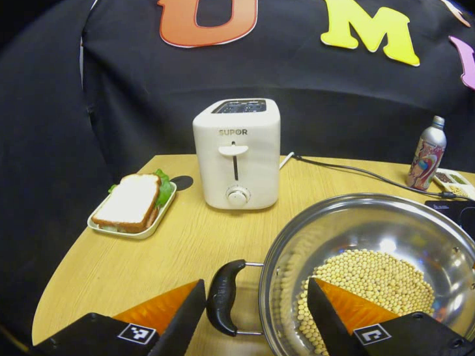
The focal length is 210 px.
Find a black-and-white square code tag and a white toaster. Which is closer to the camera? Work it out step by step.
Black-and-white square code tag: at (137, 334), depth: about 6.1 cm
White toaster: at (236, 127), depth: about 22.7 cm
Compare the depths: 6.1 < 22.7
Closer to the camera: black-and-white square code tag
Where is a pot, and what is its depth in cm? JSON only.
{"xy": [372, 221], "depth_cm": 22.6}
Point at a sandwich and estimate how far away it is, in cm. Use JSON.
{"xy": [126, 215], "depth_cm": 23.9}
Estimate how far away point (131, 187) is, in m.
0.283
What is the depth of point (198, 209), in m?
0.305
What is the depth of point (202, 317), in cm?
16.6
